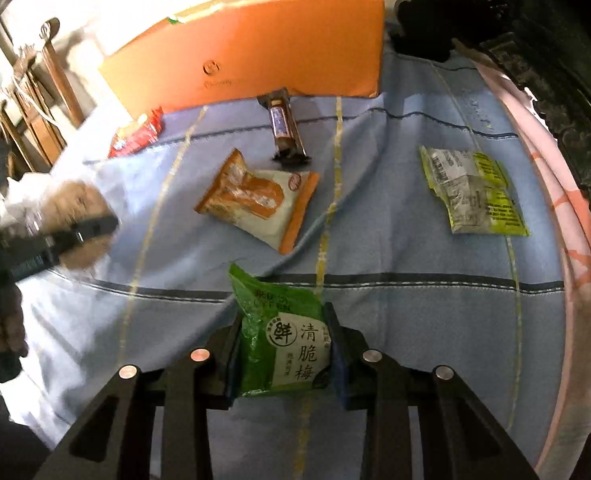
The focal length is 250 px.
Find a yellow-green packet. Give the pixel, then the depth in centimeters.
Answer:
(472, 191), 14.5 centimeters

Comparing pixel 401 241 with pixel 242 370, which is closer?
pixel 242 370

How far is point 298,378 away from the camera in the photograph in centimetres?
8.3

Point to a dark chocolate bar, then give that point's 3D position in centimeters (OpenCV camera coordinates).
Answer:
[284,129], at (-0.9, -9.2, 19.1)

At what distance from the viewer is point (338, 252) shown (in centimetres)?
15.6

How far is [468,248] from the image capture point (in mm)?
144

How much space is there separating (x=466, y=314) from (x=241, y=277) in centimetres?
14.0

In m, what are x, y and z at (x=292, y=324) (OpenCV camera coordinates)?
(-0.001, 0.031, 0.088)

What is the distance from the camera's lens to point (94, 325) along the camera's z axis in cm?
15.4

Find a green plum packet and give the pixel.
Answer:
(286, 343)

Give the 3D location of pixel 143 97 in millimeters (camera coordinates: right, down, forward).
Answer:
(-195, -188, 236)

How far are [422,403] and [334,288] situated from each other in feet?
0.298

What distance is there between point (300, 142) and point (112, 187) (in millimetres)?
215

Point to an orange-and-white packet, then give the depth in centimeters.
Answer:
(258, 201), 16.4 centimeters

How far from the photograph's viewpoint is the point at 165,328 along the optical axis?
0.148 metres

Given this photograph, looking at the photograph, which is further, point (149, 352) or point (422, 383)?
point (149, 352)

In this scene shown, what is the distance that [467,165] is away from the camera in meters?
0.150

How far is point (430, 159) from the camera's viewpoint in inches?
6.62

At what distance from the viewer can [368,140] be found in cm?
19.3

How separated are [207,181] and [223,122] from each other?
0.263 feet

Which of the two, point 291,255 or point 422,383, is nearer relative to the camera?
point 422,383
